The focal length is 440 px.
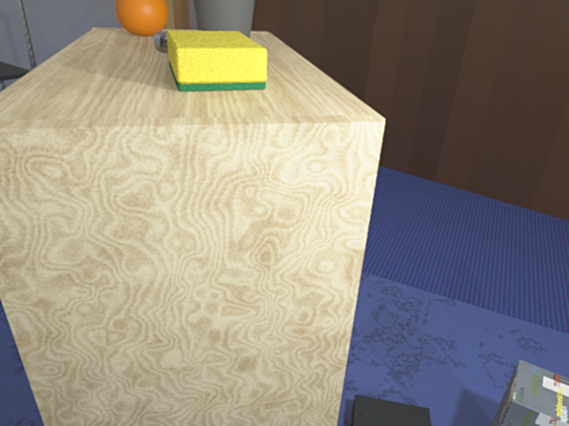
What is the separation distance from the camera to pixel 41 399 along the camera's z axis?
35.0 centimetres

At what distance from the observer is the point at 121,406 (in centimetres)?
37.2

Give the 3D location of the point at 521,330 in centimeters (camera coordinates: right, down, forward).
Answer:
(46.6, 23.2, 86.2)

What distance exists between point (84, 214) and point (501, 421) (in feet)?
1.695

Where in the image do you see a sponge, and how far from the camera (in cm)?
[215, 61], 33.6 cm

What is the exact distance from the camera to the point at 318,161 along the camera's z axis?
297 mm

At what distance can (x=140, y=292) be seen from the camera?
32.0cm

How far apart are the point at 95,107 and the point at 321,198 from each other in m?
0.165

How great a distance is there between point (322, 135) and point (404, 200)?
98.90 inches

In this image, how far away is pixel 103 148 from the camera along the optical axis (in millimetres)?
264

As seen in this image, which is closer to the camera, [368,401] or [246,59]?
[246,59]

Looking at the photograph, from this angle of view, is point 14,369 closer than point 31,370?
No

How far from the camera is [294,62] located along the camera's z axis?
47.3 cm

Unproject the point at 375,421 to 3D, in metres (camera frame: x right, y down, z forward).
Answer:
(0.132, 0.301, 0.632)

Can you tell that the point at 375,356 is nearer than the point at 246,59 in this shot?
No

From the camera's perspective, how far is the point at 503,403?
1.821 ft

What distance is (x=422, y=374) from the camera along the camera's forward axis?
2.480 ft

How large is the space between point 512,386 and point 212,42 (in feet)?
1.674
